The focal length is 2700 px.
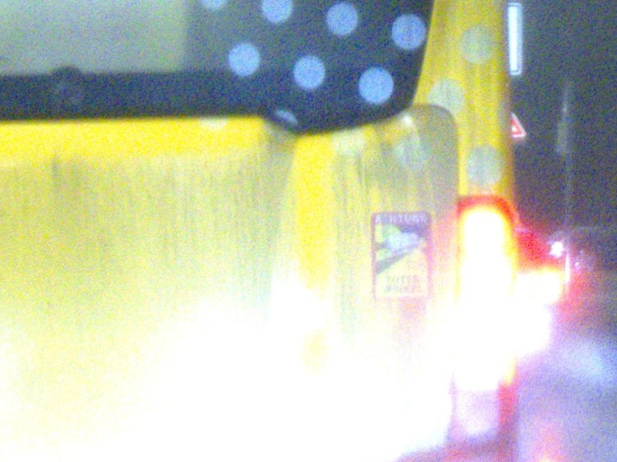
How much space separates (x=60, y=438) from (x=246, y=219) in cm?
76

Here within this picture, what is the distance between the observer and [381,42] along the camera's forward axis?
7.20 metres

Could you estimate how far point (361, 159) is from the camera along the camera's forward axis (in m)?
7.18

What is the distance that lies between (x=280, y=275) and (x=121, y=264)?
0.42 metres

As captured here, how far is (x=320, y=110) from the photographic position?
281 inches

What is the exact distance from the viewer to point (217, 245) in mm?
7134

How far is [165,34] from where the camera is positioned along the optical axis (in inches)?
281

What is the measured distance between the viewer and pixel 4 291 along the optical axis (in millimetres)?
7099

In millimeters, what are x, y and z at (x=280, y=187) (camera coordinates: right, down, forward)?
(-73, -113, 7155)

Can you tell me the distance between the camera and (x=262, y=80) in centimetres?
714

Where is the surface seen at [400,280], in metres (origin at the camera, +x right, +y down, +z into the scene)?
(0.25, 0.13, 7.19)

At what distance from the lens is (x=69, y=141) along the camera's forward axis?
7.12 m

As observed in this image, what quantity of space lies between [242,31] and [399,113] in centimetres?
48

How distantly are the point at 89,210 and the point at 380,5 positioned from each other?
945mm

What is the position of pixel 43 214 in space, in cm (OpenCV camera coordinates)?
(-70, -4, 710)

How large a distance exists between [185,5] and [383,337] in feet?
3.35

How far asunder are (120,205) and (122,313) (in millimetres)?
284

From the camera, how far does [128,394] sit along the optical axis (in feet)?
23.3
